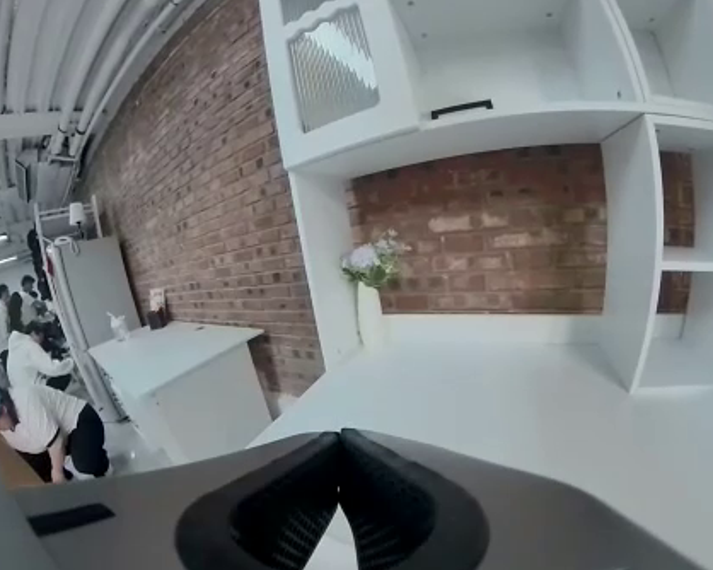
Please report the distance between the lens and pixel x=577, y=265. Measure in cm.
It's about 56.3 cm away.
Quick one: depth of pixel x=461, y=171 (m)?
Roughly 0.636 m from the viewpoint.
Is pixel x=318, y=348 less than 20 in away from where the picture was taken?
No.
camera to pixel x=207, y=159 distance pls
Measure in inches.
Somewhere near 39.9 in.
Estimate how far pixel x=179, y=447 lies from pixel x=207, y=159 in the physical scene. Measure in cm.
119.8 cm
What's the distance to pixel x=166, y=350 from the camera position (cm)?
97.8 cm or so.
